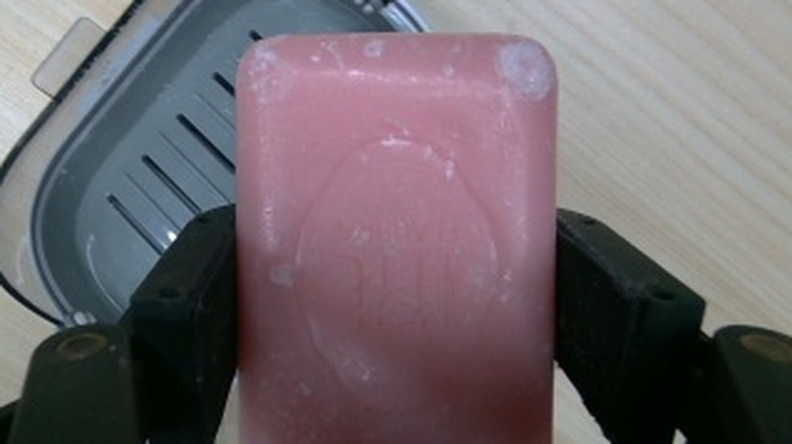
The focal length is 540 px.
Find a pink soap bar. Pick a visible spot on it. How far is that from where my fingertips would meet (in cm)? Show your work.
Where the fingertips would meet: at (386, 252), depth ≈ 11.2 cm
Pink soap bar: at (398, 125), depth ≈ 8.1 cm
Ahead = object depth - fingertip depth = 8.1 - 11.2 = -3.1 cm
Right of the fingertips ≈ -0.1 cm
Down from the fingertips ≈ -2.1 cm
Total distance = sqrt(ahead^2 + right^2 + down^2) = sqrt((-3.1)^2 + (-0.1)^2 + (-2.1)^2) = 3.7 cm
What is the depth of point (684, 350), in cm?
7.2
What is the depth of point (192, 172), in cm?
16.0
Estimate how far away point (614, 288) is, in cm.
7.5
